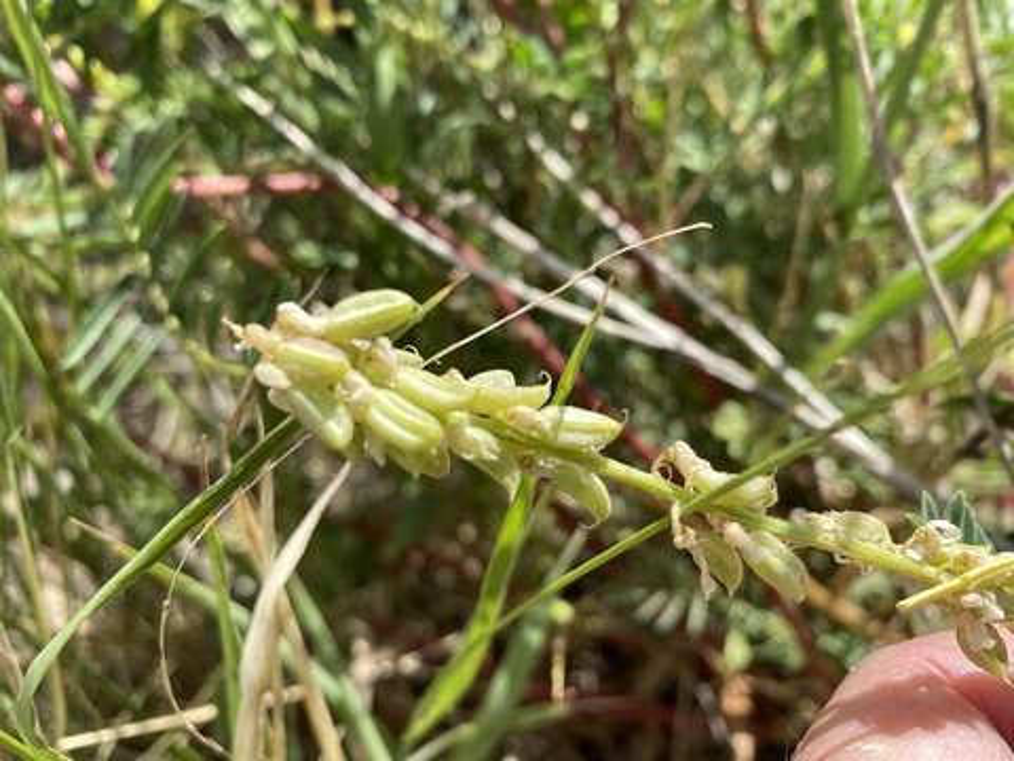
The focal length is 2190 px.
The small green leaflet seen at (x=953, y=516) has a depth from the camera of 0.206 m.
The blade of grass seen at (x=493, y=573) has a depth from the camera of 0.200 m.
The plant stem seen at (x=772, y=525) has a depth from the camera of 0.175 m.
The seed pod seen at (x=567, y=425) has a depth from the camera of 0.172 m.
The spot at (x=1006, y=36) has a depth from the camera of 0.269 m.
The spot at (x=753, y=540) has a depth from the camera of 0.176 m.
